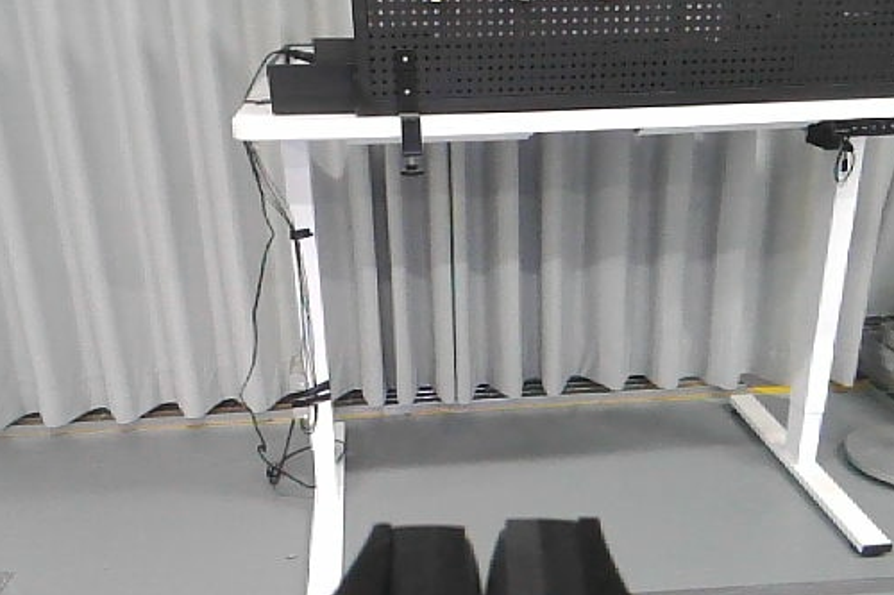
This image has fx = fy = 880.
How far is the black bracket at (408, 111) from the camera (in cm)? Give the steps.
Actual size ≈ 17.3 cm
Endpoints: (404, 50), (413, 173)
Apparent size = √((413 - 404)² + (173 - 50)²) = 123 px
Depth = focal length · actual size / apparent size = 880 · 17.3 / 123 = 123.8 cm
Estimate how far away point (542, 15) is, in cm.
127.1
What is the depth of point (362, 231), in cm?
202.8
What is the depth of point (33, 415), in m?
2.182
